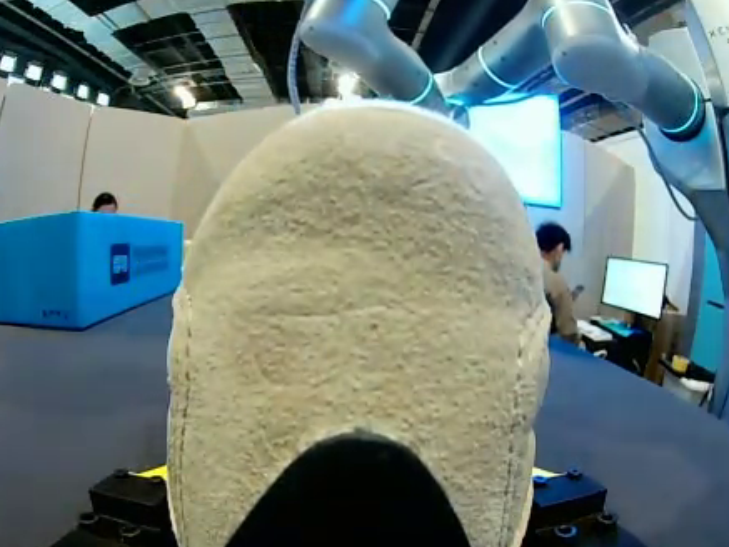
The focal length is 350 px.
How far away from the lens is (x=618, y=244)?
7.696 feet

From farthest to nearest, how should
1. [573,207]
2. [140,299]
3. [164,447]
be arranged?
[573,207] > [140,299] > [164,447]

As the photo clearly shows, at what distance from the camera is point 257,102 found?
4843 mm

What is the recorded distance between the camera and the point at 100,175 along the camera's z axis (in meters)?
1.943

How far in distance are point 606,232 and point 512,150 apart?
126.6 centimetres

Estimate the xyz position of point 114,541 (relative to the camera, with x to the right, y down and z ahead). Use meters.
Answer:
(-0.048, 0.049, 0.040)

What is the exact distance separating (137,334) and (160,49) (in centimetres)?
467.5

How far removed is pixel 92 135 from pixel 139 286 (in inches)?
90.98

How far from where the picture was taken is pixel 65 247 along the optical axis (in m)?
0.297

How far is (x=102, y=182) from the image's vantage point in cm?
196.2

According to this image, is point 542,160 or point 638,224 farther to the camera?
point 638,224

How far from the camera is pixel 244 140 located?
7.879 feet

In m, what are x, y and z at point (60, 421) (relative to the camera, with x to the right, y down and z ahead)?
(-0.178, 0.079, 0.135)

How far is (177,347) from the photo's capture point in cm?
5.5

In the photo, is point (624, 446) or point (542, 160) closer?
point (624, 446)

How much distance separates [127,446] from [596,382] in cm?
37.8

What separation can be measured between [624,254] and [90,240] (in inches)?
127.84

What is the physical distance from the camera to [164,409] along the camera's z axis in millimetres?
180

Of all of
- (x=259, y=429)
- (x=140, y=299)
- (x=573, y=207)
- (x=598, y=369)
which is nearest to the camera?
(x=259, y=429)

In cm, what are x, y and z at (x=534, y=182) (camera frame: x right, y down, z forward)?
(88.8, -50.0, 166.5)

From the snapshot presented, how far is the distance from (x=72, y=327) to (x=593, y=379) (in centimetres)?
57.8

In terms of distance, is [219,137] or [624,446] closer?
[624,446]

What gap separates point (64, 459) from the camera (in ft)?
0.345
